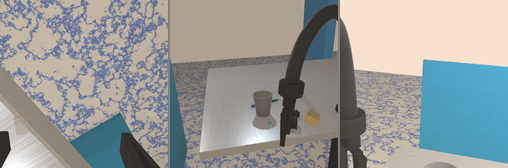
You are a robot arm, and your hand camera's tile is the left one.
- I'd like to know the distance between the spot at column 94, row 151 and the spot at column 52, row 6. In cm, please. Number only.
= 69.5
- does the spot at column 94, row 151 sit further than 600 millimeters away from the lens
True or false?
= True.
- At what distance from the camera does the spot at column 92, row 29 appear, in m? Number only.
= 0.796
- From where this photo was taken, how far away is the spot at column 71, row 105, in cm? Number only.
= 93.3
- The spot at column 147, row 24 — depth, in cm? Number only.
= 81.5
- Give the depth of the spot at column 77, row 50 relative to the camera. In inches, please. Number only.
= 32.5
